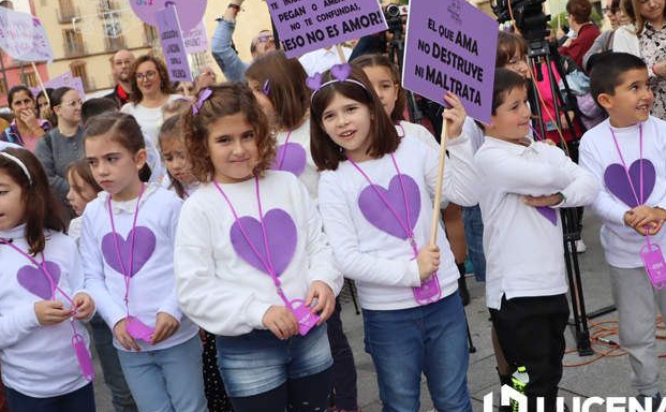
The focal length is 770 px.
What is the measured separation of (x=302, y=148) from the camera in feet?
10.9

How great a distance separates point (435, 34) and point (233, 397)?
1409mm

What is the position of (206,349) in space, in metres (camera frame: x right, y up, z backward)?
(-0.58, -0.66, -3.55)

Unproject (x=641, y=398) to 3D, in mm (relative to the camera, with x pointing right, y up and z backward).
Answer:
(1221, -760, -3075)

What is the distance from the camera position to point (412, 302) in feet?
8.52

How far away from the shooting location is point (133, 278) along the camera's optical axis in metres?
2.84

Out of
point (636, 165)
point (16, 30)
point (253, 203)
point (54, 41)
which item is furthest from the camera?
point (54, 41)

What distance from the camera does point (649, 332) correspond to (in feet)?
9.78

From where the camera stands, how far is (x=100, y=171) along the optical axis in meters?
2.85

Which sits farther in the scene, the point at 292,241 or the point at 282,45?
the point at 282,45

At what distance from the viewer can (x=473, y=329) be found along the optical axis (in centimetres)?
456

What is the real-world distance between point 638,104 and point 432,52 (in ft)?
3.04

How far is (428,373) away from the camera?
2.72 meters

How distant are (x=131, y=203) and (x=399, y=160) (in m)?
1.02

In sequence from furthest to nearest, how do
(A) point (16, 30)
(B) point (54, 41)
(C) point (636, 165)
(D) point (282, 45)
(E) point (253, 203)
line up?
(B) point (54, 41) → (A) point (16, 30) → (D) point (282, 45) → (C) point (636, 165) → (E) point (253, 203)

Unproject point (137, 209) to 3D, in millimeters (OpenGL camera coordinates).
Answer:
(-732, -14, -2877)

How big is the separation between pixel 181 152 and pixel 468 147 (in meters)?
1.36

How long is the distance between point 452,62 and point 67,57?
52.7m

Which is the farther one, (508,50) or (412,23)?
(508,50)

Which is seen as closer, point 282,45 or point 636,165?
point 636,165

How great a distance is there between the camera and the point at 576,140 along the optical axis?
4768 millimetres

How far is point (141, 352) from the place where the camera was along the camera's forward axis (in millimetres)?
2830

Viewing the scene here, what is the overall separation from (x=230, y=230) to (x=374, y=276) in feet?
1.64
